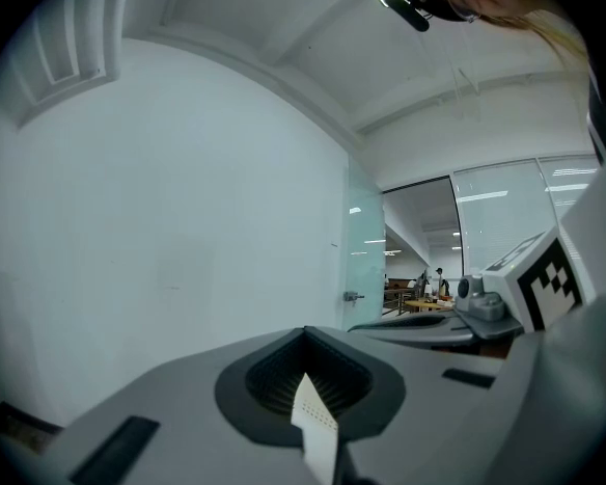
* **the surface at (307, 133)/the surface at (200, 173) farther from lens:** The surface at (307, 133).
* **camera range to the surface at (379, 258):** 1.69 m.
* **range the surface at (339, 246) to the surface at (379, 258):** 0.70 m.
